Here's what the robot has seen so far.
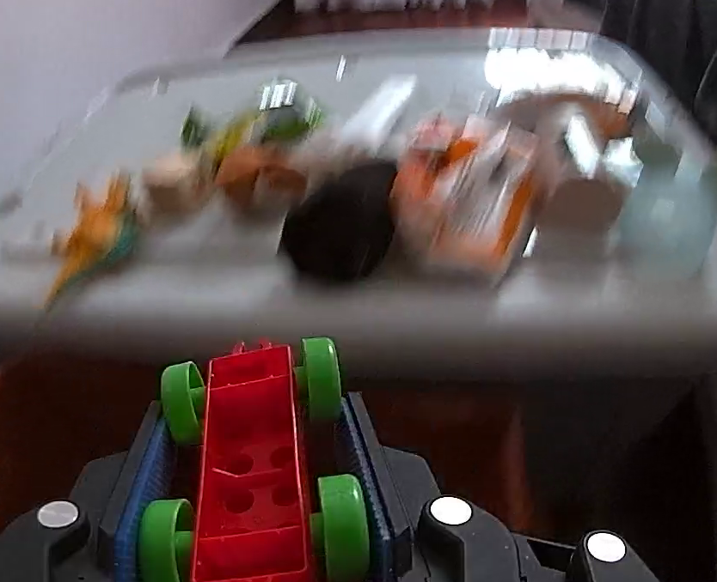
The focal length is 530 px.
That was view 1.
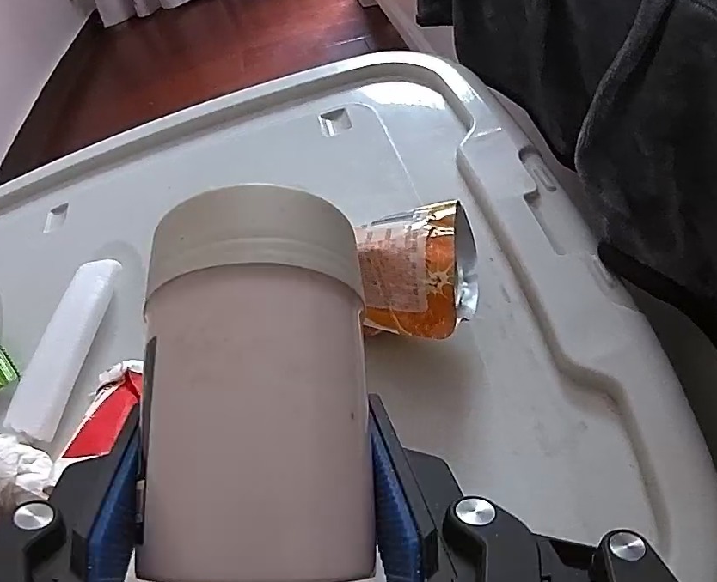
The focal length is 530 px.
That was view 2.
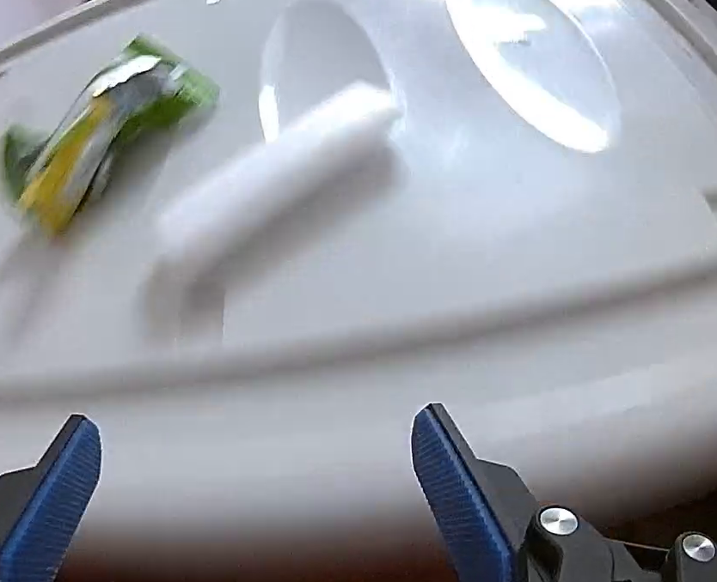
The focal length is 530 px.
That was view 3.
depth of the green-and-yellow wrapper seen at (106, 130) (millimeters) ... 240
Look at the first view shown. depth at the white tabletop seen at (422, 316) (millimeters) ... 267
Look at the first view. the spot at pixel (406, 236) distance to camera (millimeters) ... 274
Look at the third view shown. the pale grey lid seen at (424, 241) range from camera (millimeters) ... 202
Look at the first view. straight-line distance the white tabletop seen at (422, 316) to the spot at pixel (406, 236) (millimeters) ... 43
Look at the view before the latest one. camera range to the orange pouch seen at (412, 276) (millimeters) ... 199
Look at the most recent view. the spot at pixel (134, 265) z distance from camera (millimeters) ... 221
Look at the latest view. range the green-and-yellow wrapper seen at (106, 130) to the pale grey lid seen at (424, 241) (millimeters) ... 170
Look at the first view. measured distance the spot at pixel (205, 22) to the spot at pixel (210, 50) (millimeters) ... 89
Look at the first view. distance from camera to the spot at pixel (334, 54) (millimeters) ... 587
